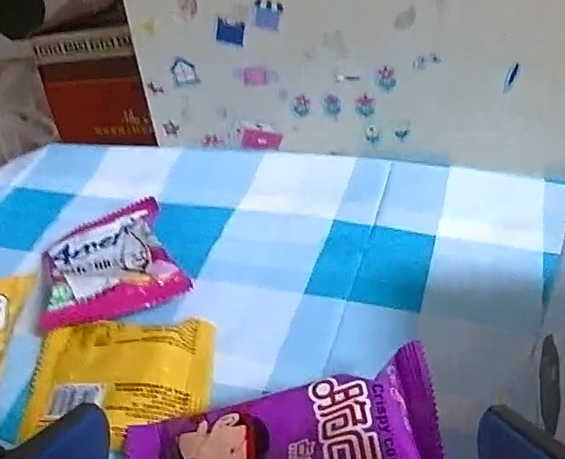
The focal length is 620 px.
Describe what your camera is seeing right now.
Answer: Several wrapped snacks in purple, yellow and pink packaging lie on a blue and white checked surface, with a pale panel covered in small colourful drawings or stickers behind them.
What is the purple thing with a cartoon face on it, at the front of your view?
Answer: A wrapped snack
Say the depth of the point at (386, 37). Report lengths in meters. A rough figure will do. Number only.
Answer: 0.32
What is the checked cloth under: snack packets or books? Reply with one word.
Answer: Packets
Let me know whether the point at (214, 184) is farther from the camera than 0.2 m. Yes or no?
Answer: Yes.
Estimate the camera's range to the point at (161, 394). Report lengths in meters. A rough figure will do. Number only.
Answer: 0.24
Of the point at (260, 413) and the point at (190, 171), which is a longer way from the camera?
Answer: point at (190, 171)
